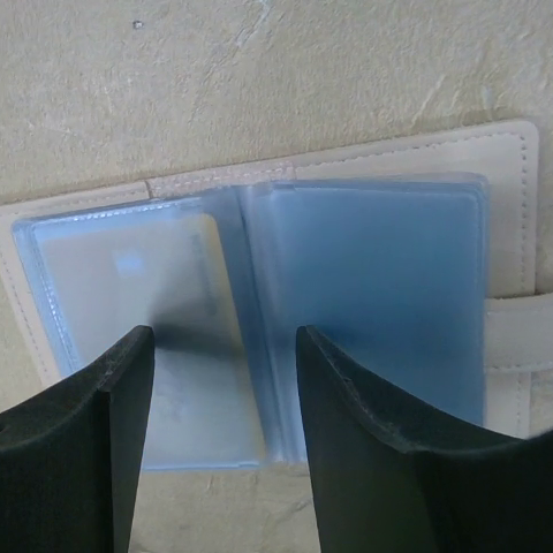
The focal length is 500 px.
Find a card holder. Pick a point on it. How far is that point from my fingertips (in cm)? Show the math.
Where the fingertips would meet: at (224, 336), depth ~ 15.0 cm
Card holder: at (225, 265), depth ~ 14.6 cm
Forward = object depth - fingertip depth = 14.6 - 15.0 = -0.4 cm
Right of the fingertips ~ 0.0 cm
Down from the fingertips ~ -2.1 cm
Total distance = sqrt(forward**2 + right**2 + down**2) = sqrt((-0.4)**2 + 0.0**2 + (-2.1)**2) = 2.1 cm
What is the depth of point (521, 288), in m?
0.14
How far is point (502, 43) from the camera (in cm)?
11.6
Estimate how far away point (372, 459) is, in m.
0.07
